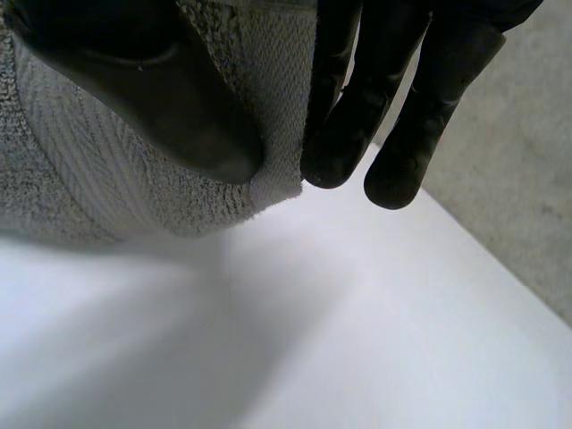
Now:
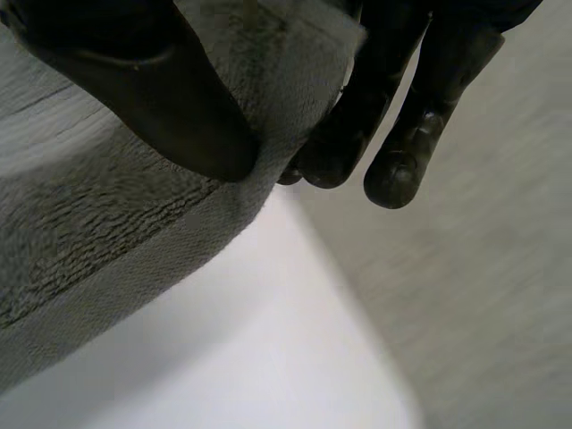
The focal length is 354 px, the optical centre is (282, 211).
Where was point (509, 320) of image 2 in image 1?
out of view
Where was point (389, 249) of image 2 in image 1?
[528, 203]
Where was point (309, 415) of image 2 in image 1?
[513, 365]
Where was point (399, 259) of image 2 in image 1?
[543, 210]
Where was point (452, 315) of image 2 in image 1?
out of view
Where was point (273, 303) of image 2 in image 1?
[438, 269]
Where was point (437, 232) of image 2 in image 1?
out of view
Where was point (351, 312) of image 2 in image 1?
[503, 273]
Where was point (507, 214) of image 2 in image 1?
out of view
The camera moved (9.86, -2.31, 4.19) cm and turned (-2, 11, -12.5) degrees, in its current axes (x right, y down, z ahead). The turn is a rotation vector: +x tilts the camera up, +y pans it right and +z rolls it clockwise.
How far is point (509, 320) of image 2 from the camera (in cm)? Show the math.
In image 1: out of view, so can't triangulate
Estimated depth ≈ 50.6 cm
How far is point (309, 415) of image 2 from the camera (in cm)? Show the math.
In image 1: (513, 365)
Lens distortion: small
Without the rotation = (513, 365) rotated by (2, -11, 12.5) degrees = (392, 372)
Disparity in x = 392 − 309 = 83 px
Pixels from centre = 392 − 282 = 110 px
Depth = (focal length × move right − pixels from centre × move ahead) / disparity = (354 × 9.86 − 110 × 4.19) / 83 = (3490.44 − 460.9) / 83 = 3029.54 / 83 = 36.5 cm
